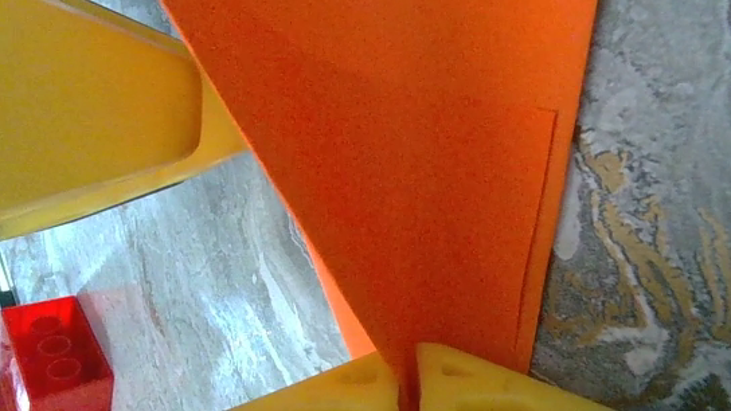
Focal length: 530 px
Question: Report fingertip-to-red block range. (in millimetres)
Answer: 208

